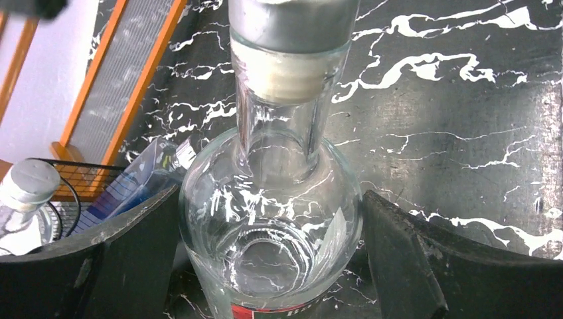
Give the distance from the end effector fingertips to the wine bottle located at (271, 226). 1.8 inches
